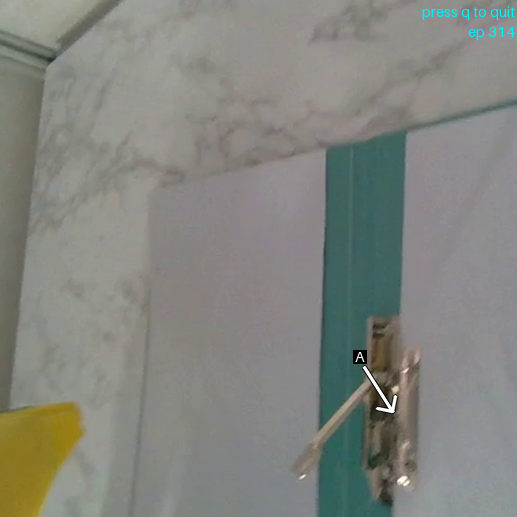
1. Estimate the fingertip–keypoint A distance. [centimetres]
Around 20.1 centimetres
